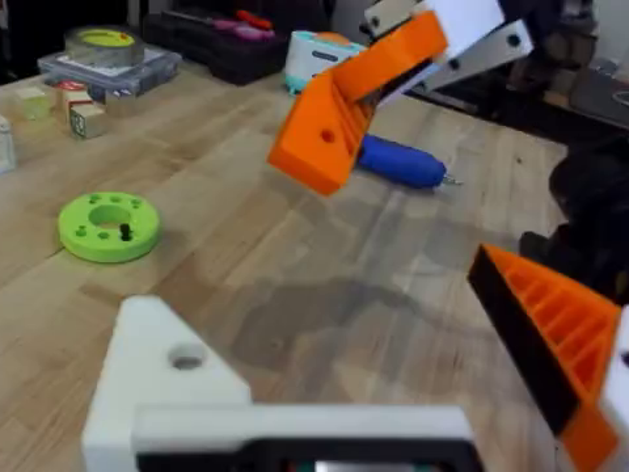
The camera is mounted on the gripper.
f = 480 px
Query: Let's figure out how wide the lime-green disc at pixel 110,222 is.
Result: 8.6 cm
